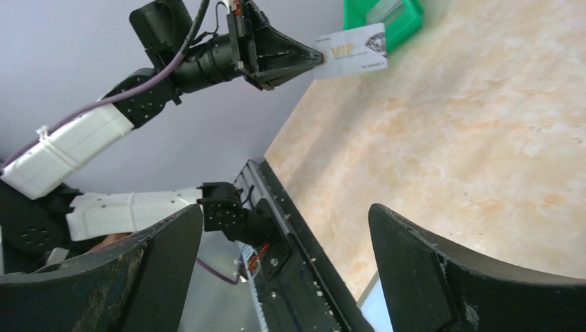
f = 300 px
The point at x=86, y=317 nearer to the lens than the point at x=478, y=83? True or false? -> True
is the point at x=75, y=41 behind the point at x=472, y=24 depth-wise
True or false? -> True
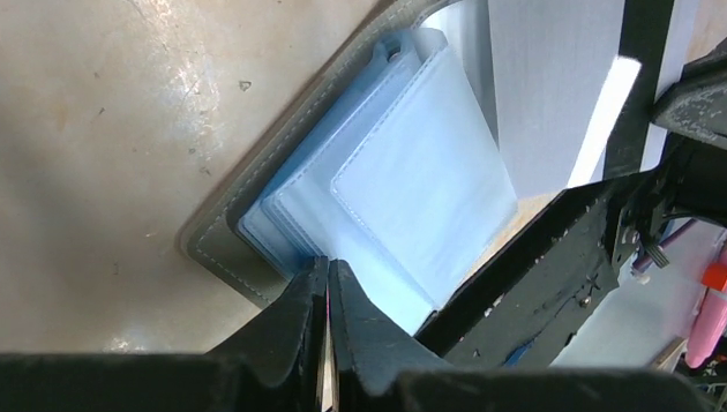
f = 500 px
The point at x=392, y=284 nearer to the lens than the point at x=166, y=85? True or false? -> False
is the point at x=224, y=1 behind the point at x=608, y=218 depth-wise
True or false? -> False
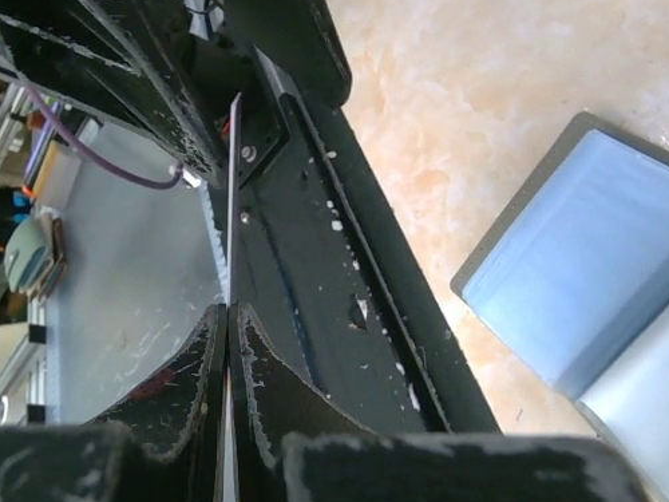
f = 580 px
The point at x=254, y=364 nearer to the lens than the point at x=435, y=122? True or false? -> True
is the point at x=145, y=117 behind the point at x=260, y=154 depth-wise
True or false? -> False
